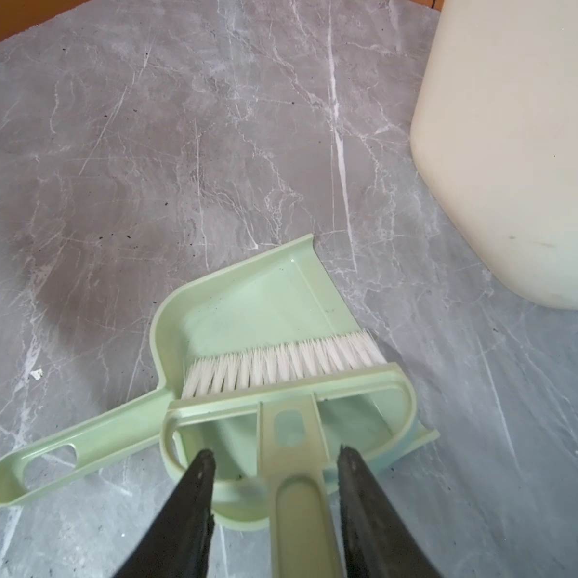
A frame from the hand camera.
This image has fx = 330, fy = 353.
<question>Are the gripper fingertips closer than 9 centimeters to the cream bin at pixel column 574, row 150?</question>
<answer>no</answer>
